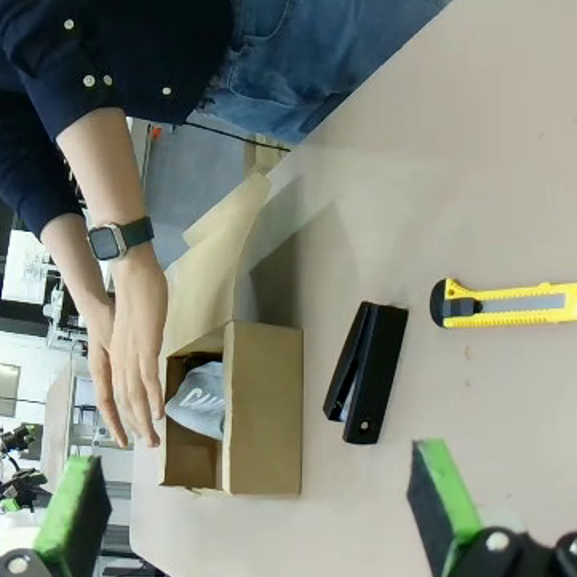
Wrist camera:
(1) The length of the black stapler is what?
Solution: 118 millimeters
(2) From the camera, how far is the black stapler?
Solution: 467 millimeters
